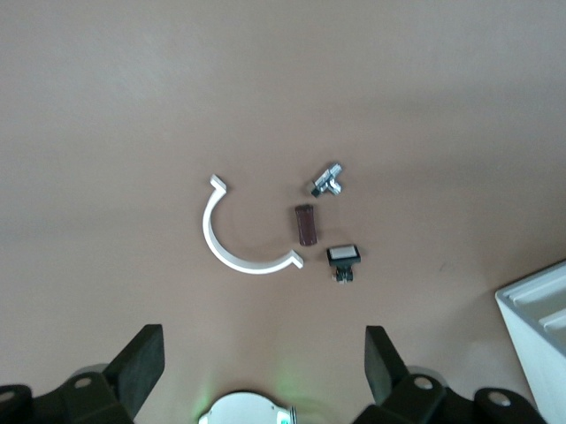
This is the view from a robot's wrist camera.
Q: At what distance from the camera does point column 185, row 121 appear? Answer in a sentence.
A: The z-distance from the camera to point column 185, row 121 is 0.491m.
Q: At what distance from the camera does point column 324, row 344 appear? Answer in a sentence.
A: The z-distance from the camera to point column 324, row 344 is 0.645m.
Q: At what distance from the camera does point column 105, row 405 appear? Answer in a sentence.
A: The z-distance from the camera to point column 105, row 405 is 0.092m.
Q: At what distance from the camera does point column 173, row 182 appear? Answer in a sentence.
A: The z-distance from the camera to point column 173, row 182 is 0.524m.
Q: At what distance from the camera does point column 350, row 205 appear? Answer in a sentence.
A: The z-distance from the camera to point column 350, row 205 is 0.543m.
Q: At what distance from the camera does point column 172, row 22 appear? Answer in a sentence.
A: The z-distance from the camera to point column 172, row 22 is 0.445m.
